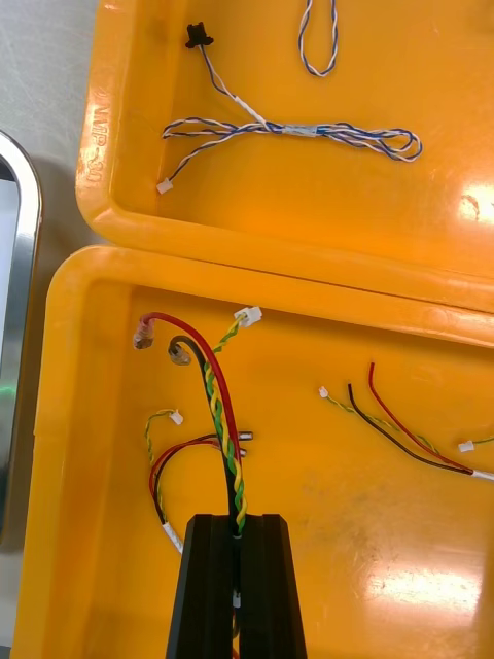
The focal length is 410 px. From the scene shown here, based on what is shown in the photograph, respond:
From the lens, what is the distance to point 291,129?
8.75 inches

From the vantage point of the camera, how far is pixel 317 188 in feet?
0.757

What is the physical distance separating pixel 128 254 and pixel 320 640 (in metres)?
0.284

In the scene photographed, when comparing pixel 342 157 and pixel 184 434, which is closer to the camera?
pixel 342 157

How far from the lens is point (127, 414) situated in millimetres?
254

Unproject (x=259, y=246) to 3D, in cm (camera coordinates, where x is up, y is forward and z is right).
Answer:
(3.5, 17.4, 0.9)

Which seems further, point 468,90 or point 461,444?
point 461,444

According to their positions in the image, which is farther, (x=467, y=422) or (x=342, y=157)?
(x=467, y=422)

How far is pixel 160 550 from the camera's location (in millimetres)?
268

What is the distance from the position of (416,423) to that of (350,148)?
6.63 inches

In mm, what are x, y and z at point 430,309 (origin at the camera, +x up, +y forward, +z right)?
(9, 177, 84)

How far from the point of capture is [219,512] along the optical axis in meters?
0.262

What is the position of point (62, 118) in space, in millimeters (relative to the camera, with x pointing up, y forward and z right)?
(121, 232, -102)

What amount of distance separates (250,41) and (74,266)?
0.158 meters

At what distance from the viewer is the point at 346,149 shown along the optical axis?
0.227 m

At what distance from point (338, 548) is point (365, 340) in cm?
13.8

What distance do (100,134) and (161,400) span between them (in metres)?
0.151

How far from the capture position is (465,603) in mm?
268

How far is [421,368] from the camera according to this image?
246 millimetres

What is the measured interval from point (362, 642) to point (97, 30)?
379 millimetres

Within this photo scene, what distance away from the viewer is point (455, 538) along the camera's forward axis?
0.854ft
